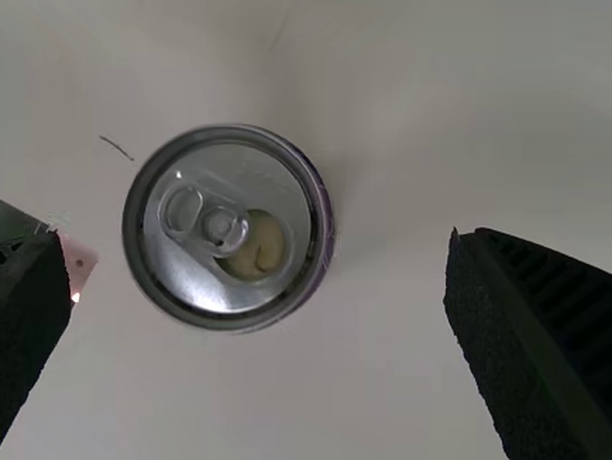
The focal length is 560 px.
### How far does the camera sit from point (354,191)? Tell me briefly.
The distance from the camera to point (354,191) is 11.4 inches.

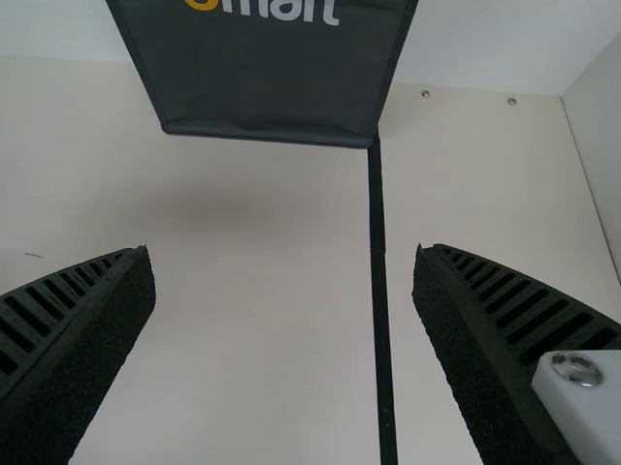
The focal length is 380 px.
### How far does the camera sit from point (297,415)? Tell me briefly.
The distance from the camera to point (297,415) is 15.3 inches.

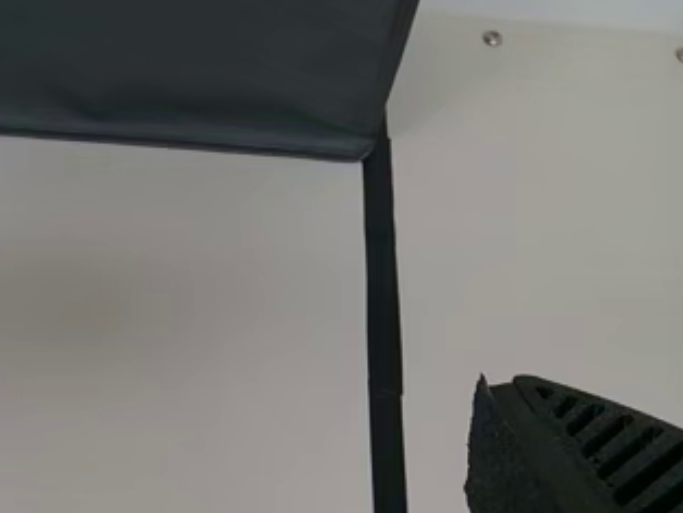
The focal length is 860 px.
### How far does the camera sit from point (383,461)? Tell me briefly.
The distance from the camera to point (383,461) is 17.8 inches.

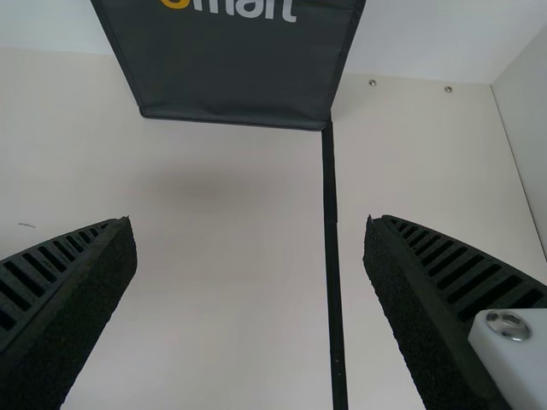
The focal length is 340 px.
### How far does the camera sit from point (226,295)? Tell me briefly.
The distance from the camera to point (226,295) is 16.5 inches.

